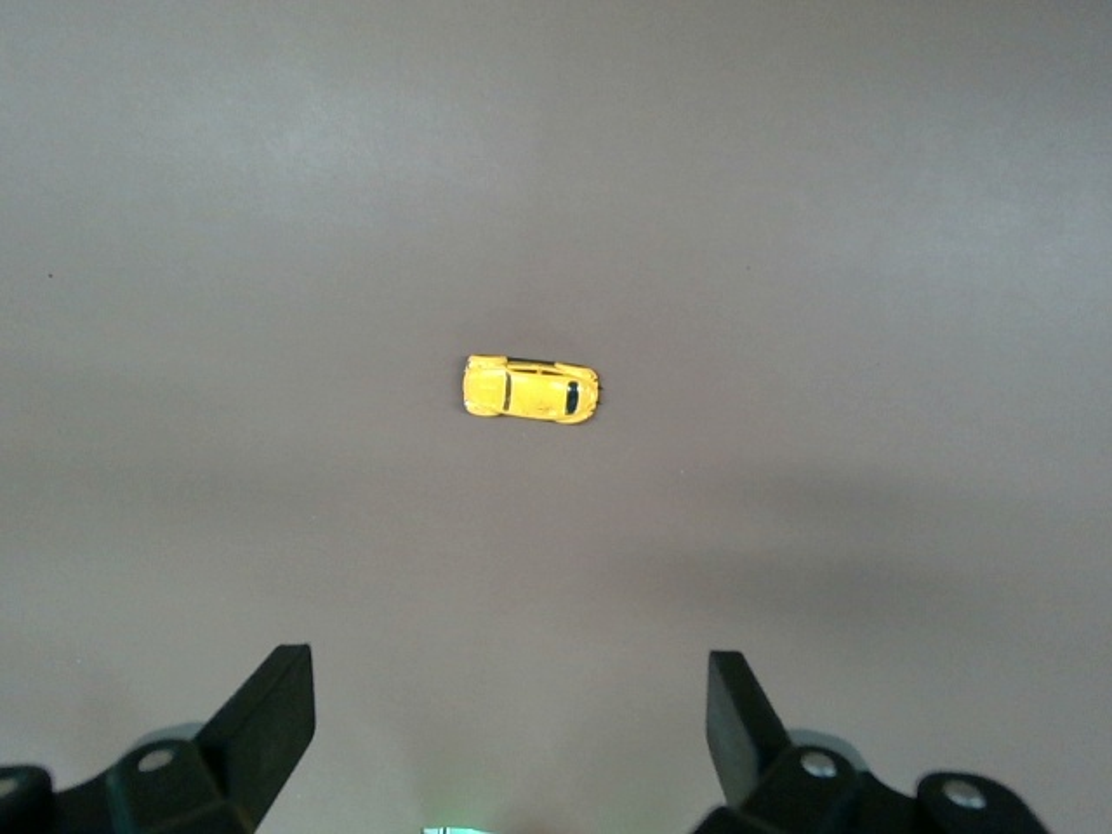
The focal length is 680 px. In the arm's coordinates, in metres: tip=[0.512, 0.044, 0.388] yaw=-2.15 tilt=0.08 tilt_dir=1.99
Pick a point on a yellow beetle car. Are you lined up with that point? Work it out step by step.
Yellow beetle car: pixel (553, 391)
Going straight down, the gripper lands at: (561, 413)
Gap right in the image ≈ -0.005 m
Gap up in the image ≈ 0.017 m
Image right, in the arm's axes = (cos(yaw), sin(yaw)) = (cos(-2.15), sin(-2.15)) = (-0.547, -0.837)
Image up, in the arm's axes = (-sin(yaw), cos(yaw)) = (0.837, -0.547)
Move = gap right × image right + gap up × image up = -0.005 × (-0.547, -0.837) + 0.017 × (0.837, -0.547) = (0.017, -0.005) m
Goal = tip + move = (0.512, 0.044) + (0.017, -0.005) = (0.529, 0.039) m
Distance to move = √(0.017² + (-0.005)²) = 0.018 m
Lined up (within 0.02 m)? 0.018 < 0.02, so yes
